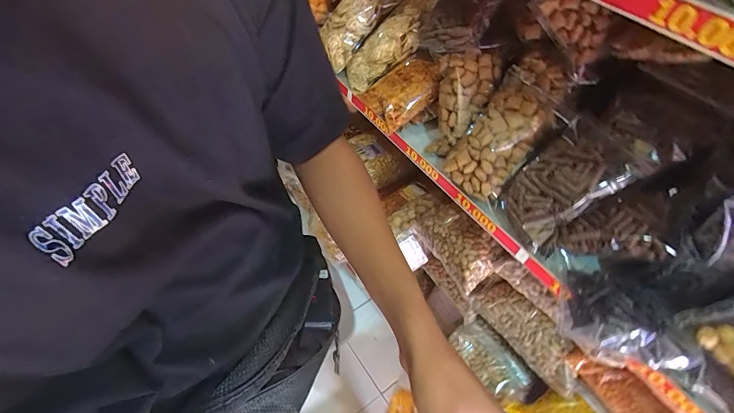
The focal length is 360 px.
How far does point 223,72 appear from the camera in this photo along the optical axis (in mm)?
246

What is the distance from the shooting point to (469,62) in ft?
2.076

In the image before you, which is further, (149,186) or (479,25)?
(479,25)

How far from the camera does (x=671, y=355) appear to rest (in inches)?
16.94

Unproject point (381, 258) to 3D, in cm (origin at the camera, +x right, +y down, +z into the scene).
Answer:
(1.5, 5.3, 36.0)

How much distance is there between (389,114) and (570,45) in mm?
312

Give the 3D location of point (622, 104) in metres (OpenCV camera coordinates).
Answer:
(0.407, -0.162, 0.569)

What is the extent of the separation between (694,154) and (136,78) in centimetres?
66.6

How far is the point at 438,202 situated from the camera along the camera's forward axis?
95.0cm

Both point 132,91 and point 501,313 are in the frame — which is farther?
point 501,313

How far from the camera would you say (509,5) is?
2.139ft

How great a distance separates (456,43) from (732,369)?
22.94 inches

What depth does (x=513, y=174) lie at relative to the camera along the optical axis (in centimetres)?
60.9

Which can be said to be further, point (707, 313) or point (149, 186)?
point (707, 313)

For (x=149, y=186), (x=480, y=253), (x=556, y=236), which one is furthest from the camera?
(x=480, y=253)

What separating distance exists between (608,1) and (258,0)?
31.8 centimetres

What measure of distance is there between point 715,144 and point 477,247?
0.390 metres

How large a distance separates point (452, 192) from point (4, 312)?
0.575 m

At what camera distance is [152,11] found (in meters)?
0.198

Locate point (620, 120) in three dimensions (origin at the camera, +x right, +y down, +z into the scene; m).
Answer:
(0.415, -0.141, 0.586)

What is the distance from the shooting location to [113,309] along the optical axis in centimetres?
22.2

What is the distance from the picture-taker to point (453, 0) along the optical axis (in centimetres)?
63.9

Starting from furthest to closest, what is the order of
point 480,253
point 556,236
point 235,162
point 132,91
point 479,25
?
point 480,253 > point 479,25 > point 556,236 > point 235,162 > point 132,91
